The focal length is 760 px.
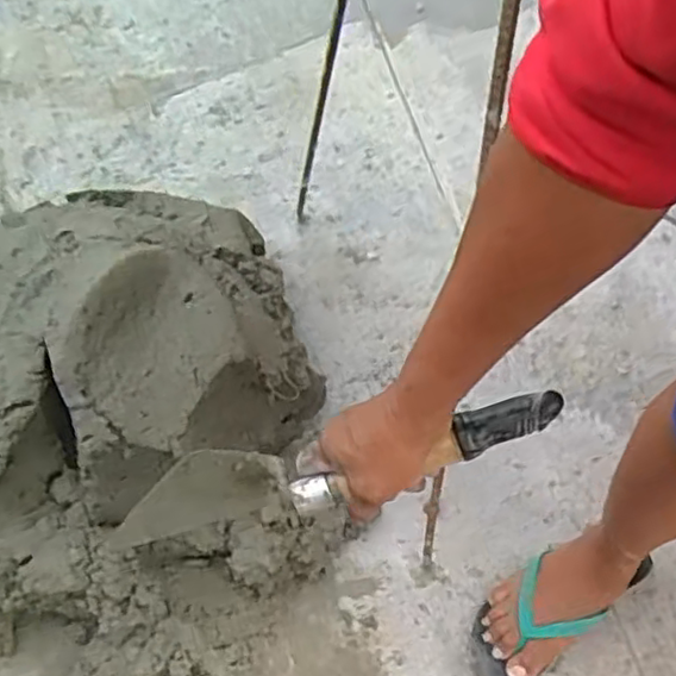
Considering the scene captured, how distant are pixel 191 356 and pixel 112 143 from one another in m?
0.645

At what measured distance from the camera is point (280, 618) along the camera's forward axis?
0.877m

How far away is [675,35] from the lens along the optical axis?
0.288 meters

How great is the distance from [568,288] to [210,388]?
51.1cm

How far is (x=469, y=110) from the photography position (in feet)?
4.508

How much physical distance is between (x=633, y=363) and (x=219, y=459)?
73.4 cm

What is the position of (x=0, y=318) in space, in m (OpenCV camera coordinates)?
(-0.378, -0.016, 0.861)

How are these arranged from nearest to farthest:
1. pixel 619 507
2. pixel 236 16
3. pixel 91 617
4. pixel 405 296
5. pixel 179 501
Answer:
1. pixel 179 501
2. pixel 619 507
3. pixel 91 617
4. pixel 405 296
5. pixel 236 16

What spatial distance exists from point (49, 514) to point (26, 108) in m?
0.882

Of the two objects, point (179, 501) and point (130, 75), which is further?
point (130, 75)

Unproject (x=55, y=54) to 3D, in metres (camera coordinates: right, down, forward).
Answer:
(-0.537, -0.521, 1.547)

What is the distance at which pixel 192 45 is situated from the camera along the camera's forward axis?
4.982ft

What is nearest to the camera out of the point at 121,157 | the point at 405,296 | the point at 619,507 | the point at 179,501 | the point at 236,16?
the point at 179,501

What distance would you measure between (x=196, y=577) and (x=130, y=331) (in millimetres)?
312

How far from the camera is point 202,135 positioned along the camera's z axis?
138.2 cm

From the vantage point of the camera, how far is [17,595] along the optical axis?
2.746ft

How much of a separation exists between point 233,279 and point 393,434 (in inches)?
19.92

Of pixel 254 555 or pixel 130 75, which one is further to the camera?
pixel 130 75

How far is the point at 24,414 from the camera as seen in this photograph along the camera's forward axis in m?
0.805

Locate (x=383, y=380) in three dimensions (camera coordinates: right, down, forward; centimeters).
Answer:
(6.5, 6.7, 108.9)

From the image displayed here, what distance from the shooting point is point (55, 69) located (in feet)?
4.978

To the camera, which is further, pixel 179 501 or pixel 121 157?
pixel 121 157

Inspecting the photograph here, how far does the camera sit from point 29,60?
1546 mm
